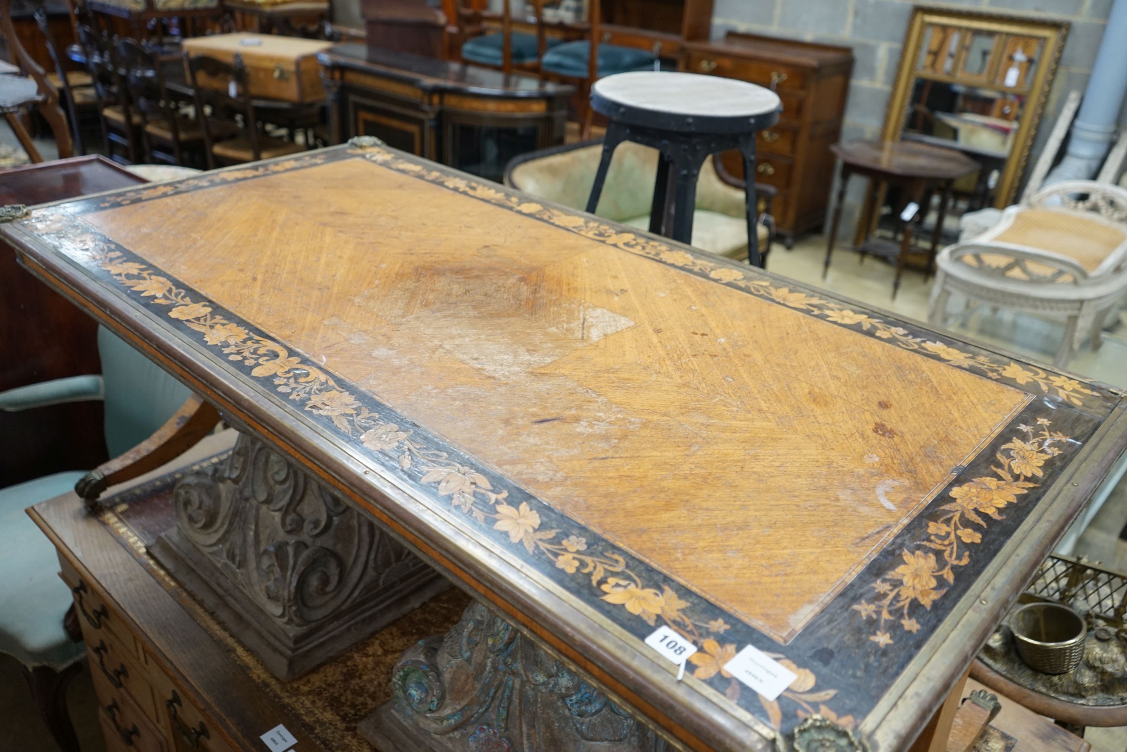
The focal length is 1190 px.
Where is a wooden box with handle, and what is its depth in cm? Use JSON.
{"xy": [268, 63], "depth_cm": 428.1}
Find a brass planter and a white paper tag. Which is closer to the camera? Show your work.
Brass planter: at (1049, 637), depth ~ 171.4 cm
White paper tag: at (760, 672), depth ~ 102.9 cm
Comparison: 102.9 < 171.4
Answer: white paper tag
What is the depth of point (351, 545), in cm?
162.1
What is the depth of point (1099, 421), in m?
1.34
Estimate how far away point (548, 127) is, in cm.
361.0
